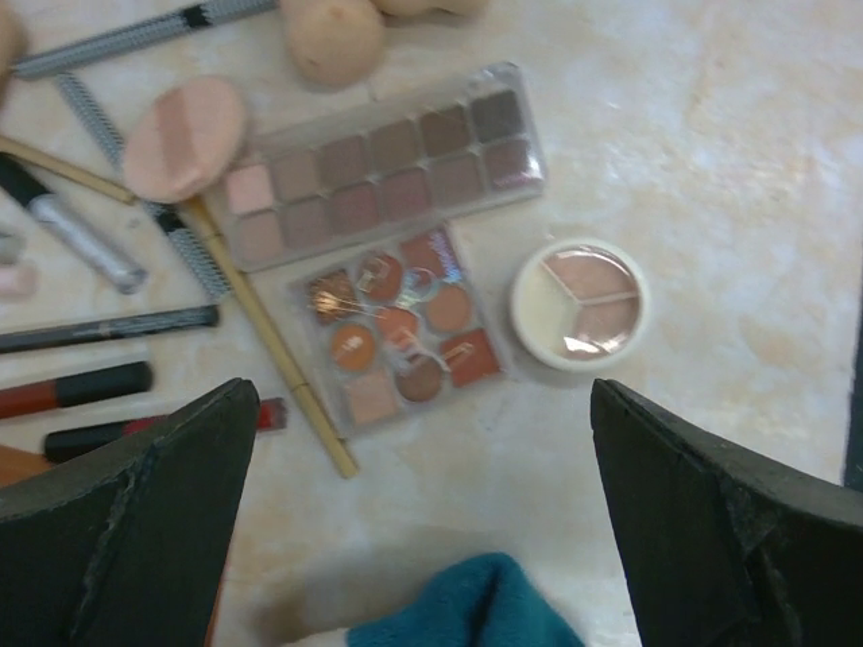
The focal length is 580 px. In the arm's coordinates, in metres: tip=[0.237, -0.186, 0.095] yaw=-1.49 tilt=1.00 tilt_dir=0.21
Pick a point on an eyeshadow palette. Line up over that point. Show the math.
Eyeshadow palette: pixel (422, 158)
Where the gripper would land: (463, 396)
Error right in the picture ~ -0.014 m
Error up in the picture ~ 0.095 m
Picture right, in the arm's axes = (cos(yaw), sin(yaw)) = (cos(-1.49), sin(-1.49)) = (0.081, -0.997)
Picture up, in the arm's axes = (-sin(yaw), cos(yaw)) = (0.997, 0.081)
Move = error right * picture right + error up * picture up = -0.014 * (0.081, -0.997) + 0.095 * (0.997, 0.081) = (0.094, 0.022) m
New position = tip + move = (0.237, -0.186) + (0.094, 0.022) = (0.331, -0.164) m
Length of the move = sqrt(0.094**2 + 0.022**2) = 0.097 m
Lined up already (within 0.02 m)? 0.097 >= 0.02, so no
